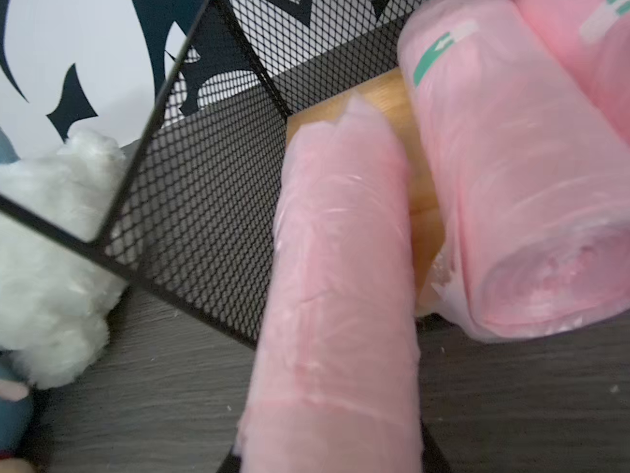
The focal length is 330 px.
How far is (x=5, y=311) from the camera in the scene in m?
0.18

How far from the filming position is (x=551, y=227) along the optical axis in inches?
2.69

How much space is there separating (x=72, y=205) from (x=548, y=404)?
0.24 m

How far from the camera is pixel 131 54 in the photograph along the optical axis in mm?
350

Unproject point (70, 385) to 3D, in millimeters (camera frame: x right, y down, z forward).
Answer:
(-153, 88, 219)

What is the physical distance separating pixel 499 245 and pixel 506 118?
1.42 inches

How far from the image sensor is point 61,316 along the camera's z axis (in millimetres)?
189

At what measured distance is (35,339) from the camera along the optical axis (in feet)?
0.62

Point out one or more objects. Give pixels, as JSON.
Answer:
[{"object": "pink roll", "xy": [335, 319]}]

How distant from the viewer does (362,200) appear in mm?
95

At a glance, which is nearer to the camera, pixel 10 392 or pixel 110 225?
pixel 110 225

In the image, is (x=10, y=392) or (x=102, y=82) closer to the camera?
(x=10, y=392)

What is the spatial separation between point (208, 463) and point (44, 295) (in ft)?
0.39

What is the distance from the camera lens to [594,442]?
0.295ft

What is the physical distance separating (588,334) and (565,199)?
6.3 cm

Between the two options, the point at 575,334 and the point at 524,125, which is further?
the point at 575,334

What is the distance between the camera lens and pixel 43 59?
0.36m

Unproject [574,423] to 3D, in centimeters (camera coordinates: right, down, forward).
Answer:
(8.0, 5.4, 9.4)
